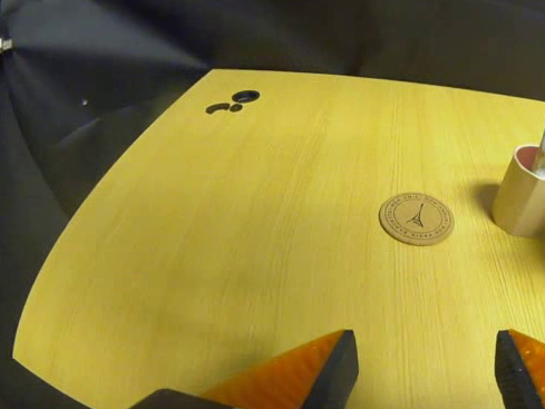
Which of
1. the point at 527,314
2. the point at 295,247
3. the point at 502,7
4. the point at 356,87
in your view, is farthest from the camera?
the point at 356,87

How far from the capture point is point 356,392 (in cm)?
24.7

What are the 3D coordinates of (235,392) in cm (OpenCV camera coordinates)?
(-2.0, 7.1, 10.9)

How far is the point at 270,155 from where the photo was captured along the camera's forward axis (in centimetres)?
48.7

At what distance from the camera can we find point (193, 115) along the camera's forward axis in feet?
1.92

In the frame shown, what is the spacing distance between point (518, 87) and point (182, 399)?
73.6 centimetres

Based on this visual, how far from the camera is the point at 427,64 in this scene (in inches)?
22.28

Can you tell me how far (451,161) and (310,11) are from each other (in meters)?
0.38

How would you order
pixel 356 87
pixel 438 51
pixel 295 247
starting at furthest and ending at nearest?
pixel 356 87 → pixel 438 51 → pixel 295 247

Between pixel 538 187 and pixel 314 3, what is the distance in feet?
1.61

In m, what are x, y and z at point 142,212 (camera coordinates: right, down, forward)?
(-0.167, 0.013, 0.427)

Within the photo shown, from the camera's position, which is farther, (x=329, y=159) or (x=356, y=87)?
(x=356, y=87)

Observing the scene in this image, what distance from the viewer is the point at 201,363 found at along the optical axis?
284 mm

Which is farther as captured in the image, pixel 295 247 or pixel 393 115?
pixel 393 115

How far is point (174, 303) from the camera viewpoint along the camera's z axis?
331 mm

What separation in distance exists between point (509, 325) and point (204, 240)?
322mm

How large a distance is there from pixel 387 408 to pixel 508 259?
222 millimetres

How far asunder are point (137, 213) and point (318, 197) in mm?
228

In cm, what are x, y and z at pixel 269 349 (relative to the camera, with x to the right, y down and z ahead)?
(-1.4, 13.8, 28.8)

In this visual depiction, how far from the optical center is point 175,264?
366mm

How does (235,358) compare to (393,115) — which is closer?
(235,358)

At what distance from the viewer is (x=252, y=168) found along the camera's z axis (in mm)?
470

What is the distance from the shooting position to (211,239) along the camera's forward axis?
38.7 centimetres
